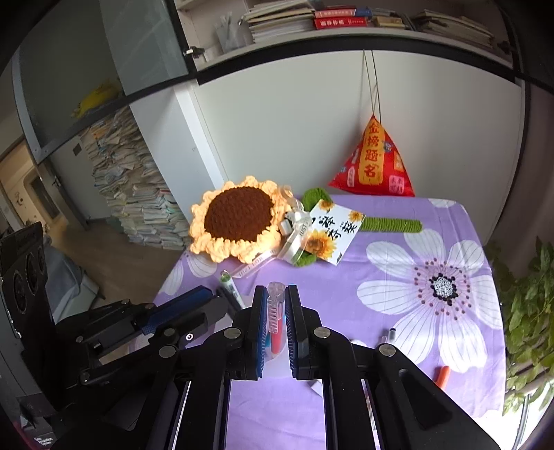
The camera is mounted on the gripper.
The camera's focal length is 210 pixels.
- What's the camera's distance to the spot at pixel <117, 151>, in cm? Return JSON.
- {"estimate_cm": 81.3}
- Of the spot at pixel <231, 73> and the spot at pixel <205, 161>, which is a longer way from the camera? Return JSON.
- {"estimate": "spot at pixel <205, 161>"}
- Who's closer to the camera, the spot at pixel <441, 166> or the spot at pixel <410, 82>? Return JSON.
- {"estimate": "spot at pixel <410, 82>"}
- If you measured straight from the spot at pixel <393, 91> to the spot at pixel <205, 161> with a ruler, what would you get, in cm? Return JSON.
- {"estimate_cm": 60.1}
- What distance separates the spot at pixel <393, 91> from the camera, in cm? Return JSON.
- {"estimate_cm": 38.3}
